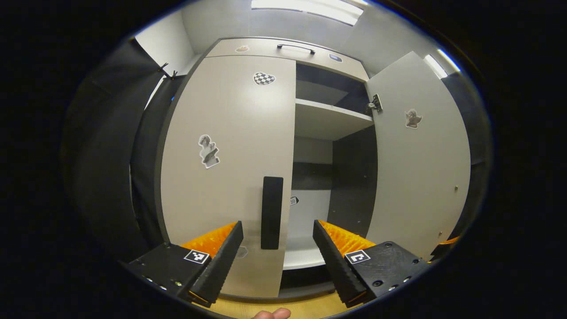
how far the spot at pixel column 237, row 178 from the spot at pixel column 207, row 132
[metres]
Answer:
Around 0.105m
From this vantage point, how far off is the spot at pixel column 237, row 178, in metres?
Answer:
Around 0.222m
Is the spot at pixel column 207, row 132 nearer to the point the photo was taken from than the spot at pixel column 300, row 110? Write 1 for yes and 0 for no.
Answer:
1
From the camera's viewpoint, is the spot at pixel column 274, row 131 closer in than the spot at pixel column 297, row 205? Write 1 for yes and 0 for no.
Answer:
1
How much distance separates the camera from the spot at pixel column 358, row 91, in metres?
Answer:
Around 0.356m
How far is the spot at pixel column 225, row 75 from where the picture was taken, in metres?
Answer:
Around 0.237m
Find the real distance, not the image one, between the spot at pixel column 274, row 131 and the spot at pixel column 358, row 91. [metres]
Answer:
Around 0.345m
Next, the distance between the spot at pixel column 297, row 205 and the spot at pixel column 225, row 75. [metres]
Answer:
Around 0.520m
